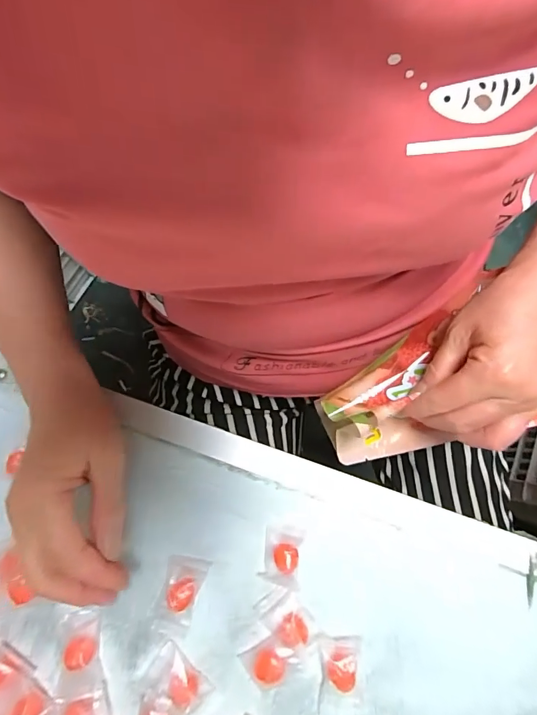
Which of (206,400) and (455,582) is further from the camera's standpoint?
(206,400)

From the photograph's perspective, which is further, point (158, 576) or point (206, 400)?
point (206, 400)

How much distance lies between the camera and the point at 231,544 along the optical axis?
341 millimetres

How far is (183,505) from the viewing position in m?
0.35

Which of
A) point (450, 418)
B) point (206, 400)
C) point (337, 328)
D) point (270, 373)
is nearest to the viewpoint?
point (450, 418)

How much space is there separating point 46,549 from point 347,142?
0.29 metres

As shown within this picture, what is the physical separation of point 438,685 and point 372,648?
51 mm

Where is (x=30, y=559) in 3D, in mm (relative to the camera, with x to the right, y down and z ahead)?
(-147, 125, 270)

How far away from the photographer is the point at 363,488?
33.9 cm

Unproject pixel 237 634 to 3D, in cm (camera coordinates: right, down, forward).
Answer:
(-2.2, 20.9, 32.7)

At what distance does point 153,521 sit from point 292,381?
0.16 m

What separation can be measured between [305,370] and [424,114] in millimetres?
219

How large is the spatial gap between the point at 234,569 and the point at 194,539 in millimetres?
39

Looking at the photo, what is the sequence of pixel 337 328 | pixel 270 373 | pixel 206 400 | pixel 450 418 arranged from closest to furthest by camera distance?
pixel 450 418, pixel 337 328, pixel 270 373, pixel 206 400

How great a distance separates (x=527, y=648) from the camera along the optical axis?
12.27 inches

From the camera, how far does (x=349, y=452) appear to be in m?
0.33

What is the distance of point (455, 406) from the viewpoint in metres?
0.27

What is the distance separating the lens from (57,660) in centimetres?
33.6

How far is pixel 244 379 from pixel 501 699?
0.30 meters

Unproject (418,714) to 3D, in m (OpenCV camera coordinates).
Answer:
(0.108, 0.255, 0.309)

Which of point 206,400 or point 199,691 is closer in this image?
point 199,691

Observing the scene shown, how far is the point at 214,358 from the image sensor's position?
0.35 meters

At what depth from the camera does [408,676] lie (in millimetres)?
315
